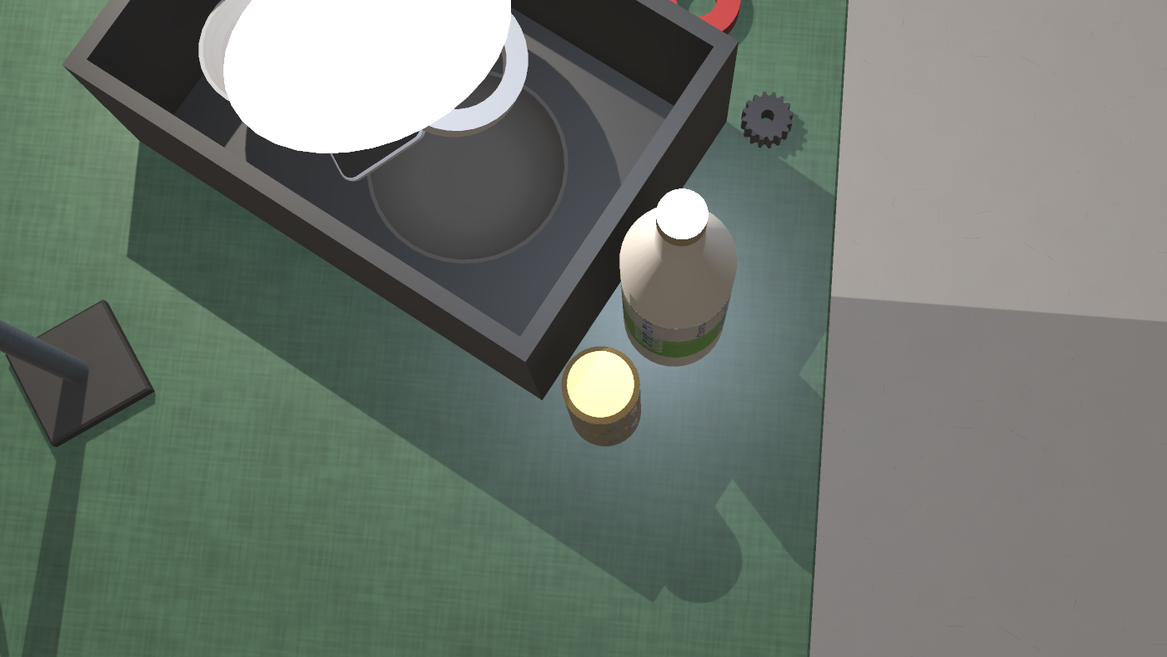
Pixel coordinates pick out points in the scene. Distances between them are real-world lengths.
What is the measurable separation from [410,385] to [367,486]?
82 mm

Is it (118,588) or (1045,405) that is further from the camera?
(1045,405)

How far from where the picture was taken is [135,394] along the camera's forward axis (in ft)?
3.970

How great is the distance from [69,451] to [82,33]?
0.334 m

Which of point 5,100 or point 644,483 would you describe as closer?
point 644,483

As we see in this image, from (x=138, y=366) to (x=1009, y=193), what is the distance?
1323 mm

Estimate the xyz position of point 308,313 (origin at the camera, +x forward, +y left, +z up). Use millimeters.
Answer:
(1232, 211, 11)

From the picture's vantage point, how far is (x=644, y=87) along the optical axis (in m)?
1.250

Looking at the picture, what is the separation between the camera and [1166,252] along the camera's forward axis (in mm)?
2134

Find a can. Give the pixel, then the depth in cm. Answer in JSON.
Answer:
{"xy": [602, 395], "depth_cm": 107.5}

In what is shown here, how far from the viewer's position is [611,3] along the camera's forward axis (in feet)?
3.691

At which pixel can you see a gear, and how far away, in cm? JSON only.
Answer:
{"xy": [770, 112], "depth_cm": 123.1}

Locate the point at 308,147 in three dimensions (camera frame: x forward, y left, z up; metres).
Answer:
(1.072, 0.183, 0.120)

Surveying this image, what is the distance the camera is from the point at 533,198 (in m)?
1.227

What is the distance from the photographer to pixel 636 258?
3.325ft

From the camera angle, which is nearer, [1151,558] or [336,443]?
[336,443]

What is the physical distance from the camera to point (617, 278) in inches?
47.33

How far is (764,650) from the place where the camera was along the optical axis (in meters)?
1.170

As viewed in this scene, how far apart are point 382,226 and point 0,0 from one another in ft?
1.203
